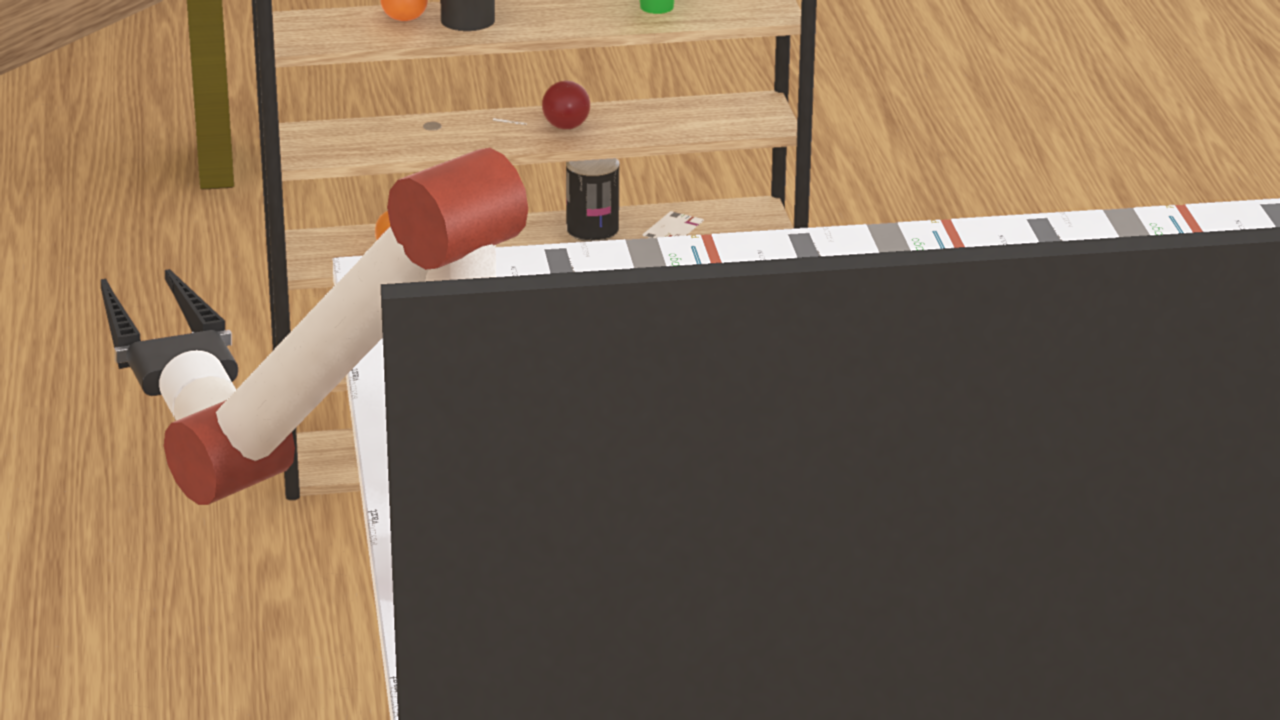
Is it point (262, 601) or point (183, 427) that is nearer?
point (183, 427)

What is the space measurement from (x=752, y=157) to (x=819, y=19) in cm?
62.1

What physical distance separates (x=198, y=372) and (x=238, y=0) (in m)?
3.37

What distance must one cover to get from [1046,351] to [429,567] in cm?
42.7

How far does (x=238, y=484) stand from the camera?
2.56 m

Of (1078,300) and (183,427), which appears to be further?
(183,427)

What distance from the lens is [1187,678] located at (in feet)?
7.06

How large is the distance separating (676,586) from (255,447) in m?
0.61

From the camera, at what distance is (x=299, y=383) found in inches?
98.11

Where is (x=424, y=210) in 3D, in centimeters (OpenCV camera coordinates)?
(-16.5, -11.5, 235.7)

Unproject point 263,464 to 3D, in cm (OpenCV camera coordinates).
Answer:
(-31.4, 8.7, 256.7)

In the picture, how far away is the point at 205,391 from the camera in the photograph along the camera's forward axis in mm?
2605

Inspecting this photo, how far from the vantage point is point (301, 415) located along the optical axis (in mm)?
2524

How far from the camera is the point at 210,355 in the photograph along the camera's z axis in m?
2.66

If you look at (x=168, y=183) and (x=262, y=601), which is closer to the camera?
(x=262, y=601)

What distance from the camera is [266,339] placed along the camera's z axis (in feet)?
15.57

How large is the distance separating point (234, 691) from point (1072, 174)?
1.97 metres

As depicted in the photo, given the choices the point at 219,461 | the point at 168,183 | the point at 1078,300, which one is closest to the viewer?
the point at 1078,300

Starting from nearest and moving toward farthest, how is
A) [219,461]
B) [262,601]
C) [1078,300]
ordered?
[1078,300] < [219,461] < [262,601]

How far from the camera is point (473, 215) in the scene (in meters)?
2.36

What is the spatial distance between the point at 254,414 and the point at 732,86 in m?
3.14

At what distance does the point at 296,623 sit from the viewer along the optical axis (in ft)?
13.37

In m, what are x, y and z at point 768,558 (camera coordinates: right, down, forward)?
(0.086, 0.132, 2.049)
